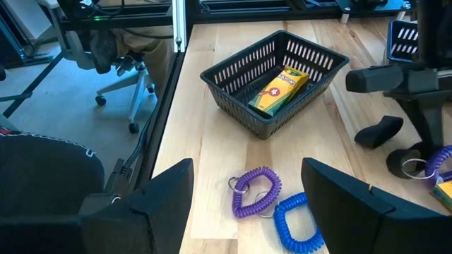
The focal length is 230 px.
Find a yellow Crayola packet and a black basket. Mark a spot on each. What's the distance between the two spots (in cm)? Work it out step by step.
Yellow Crayola packet: pixel (280, 90), depth ~ 30.4 cm
Black basket: pixel (239, 77), depth ~ 31.5 cm
Offset in the image plane ~ 5.8 cm
Depth offset = 31.5 - 30.4 = 1.1 cm
Straight-line distance = sqrt(offset in the image plane**2 + depth offset**2) = sqrt(5.8**2 + 1.1**2) = 5.9 cm
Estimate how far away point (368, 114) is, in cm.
29.4
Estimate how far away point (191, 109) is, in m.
0.317
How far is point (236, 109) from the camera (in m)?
0.262
